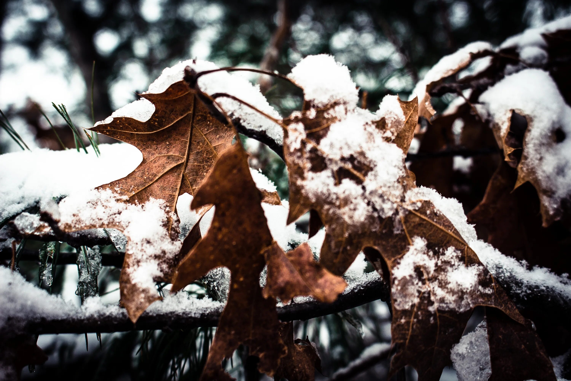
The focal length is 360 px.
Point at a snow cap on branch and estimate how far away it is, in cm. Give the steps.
Position in the image: (325, 81)
Endpoints: (295, 66), (358, 98)
Apparent size = sqrt((358 - 295)^2 + (98 - 66)^2) = 71 px
True size: about 3.1 cm
Distance from the camera = focal length * true size / apparent size = 360 * 3.1 / 71 = 15.7 cm
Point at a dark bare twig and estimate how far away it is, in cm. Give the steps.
Position in the image: (208, 316)
Endpoints: (28, 330), (385, 296)
Apparent size = sqrt((385 - 28)^2 + (330 - 296)^2) = 359 px
True size: about 15.5 cm
Distance from the camera = focal length * true size / apparent size = 360 * 15.5 / 359 = 15.5 cm
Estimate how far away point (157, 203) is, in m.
0.164
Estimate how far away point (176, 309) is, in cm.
15.6
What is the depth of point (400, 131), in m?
0.158
